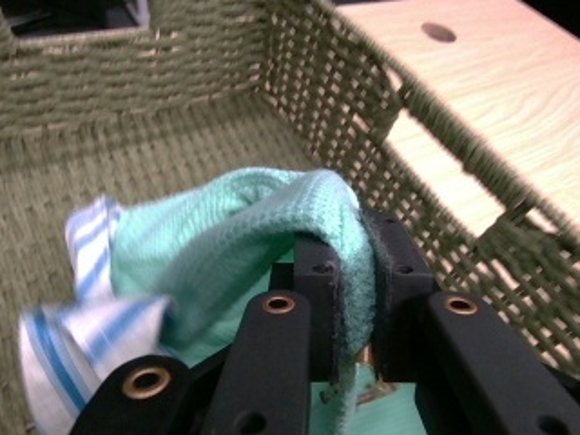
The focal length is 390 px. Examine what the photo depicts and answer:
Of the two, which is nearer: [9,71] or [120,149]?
[9,71]

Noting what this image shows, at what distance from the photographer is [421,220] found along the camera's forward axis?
0.237m

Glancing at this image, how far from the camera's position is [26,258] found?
231mm

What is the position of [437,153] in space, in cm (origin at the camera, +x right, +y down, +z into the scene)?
(13.8, -6.0, 35.8)

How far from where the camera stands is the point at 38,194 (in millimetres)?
257

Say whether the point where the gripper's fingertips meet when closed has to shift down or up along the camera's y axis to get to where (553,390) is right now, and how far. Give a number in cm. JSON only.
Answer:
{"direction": "down", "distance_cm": 1.6}

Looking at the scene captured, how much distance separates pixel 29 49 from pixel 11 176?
0.081 m

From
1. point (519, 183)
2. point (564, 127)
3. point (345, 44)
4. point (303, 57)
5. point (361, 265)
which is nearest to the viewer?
point (361, 265)

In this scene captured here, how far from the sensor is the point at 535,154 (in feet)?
1.264

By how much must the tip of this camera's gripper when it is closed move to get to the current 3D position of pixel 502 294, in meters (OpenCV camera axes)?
(0.098, 0.035, 0.092)

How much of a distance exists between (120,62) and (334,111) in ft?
0.499

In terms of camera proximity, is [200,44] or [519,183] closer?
[519,183]

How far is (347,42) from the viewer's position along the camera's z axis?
234 mm

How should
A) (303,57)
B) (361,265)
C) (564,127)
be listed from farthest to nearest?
1. (564,127)
2. (303,57)
3. (361,265)

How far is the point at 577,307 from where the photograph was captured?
6.67 inches

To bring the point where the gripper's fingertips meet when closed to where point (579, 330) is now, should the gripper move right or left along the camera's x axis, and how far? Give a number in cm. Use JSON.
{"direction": "right", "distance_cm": 11.7}

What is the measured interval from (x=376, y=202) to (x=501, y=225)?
9.4 centimetres

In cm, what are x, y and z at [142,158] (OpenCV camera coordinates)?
(-10.7, -4.3, 28.9)

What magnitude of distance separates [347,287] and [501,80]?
481 mm

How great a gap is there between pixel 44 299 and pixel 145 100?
0.163 m

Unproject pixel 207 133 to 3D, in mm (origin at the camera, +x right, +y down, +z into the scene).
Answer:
(-65, -67, 315)

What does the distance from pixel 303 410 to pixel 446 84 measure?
18.09 inches

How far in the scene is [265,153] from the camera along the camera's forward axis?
1.024 feet

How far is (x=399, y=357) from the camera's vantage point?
0.263ft

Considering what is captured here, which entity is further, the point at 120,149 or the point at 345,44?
the point at 120,149

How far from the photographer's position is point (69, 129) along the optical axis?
0.292m

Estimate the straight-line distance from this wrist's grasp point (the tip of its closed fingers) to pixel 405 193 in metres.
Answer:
0.141
